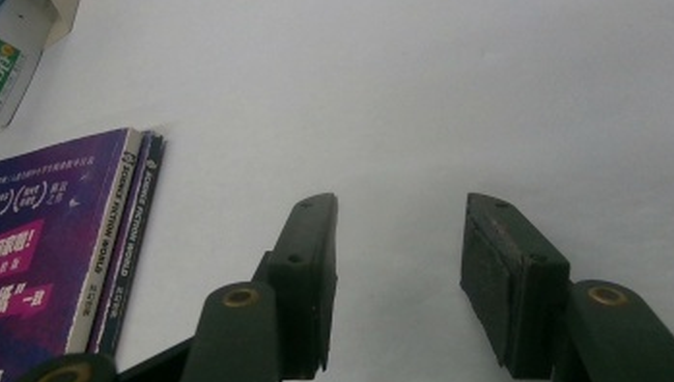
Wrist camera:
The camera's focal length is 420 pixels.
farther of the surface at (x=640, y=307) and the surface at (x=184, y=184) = surface at (x=184, y=184)
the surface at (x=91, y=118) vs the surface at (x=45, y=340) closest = surface at (x=45, y=340)
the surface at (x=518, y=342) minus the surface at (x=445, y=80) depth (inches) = -2.8
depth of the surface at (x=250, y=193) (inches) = 6.5
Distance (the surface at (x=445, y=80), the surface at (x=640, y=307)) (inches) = 3.7
